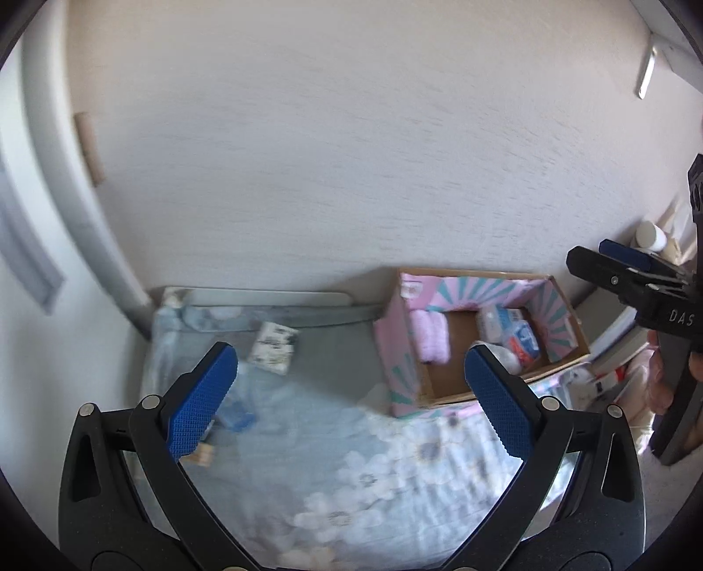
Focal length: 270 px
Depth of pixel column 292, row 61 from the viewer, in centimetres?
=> 15.7 cm.
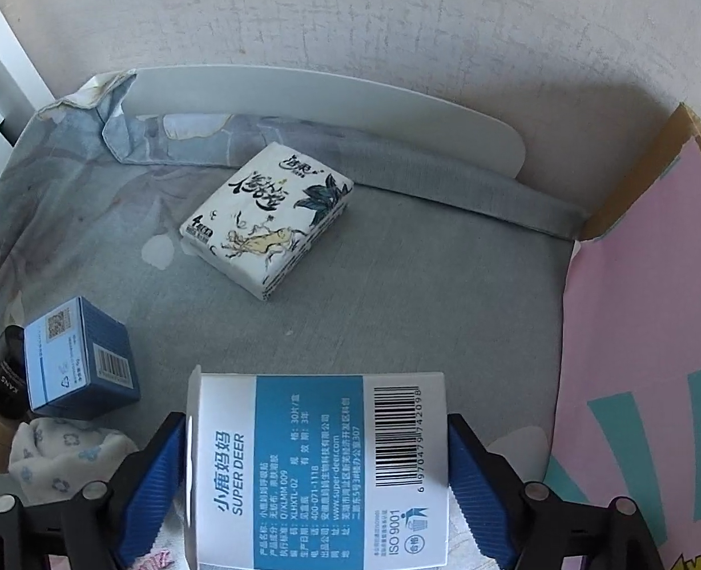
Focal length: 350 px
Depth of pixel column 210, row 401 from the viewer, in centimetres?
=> 10.0 cm.
